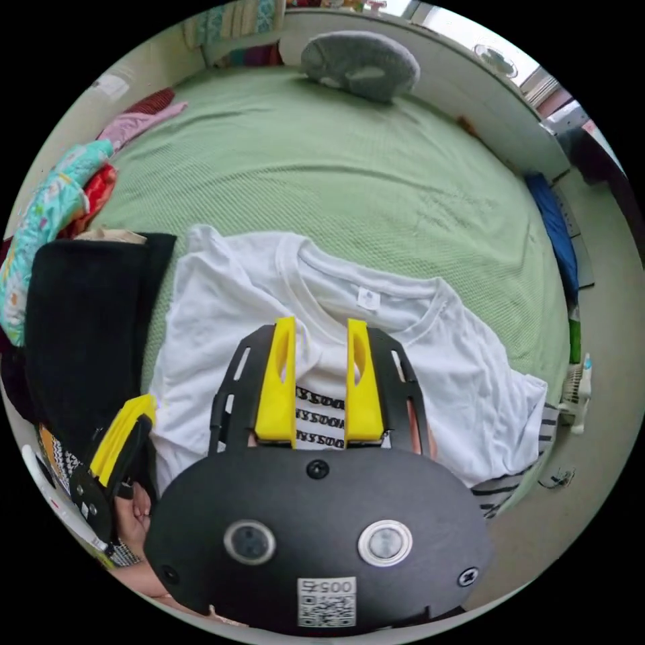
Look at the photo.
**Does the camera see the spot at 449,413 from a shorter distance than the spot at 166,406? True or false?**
False.

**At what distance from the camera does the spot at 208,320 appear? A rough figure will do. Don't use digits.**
Eighteen centimetres.

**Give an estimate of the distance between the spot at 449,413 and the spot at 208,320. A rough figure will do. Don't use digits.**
Thirty-three centimetres.

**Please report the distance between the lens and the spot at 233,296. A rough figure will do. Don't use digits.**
Twenty centimetres.

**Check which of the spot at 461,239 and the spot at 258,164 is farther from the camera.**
The spot at 461,239.

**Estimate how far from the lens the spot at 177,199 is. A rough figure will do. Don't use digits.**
Twenty-one centimetres.

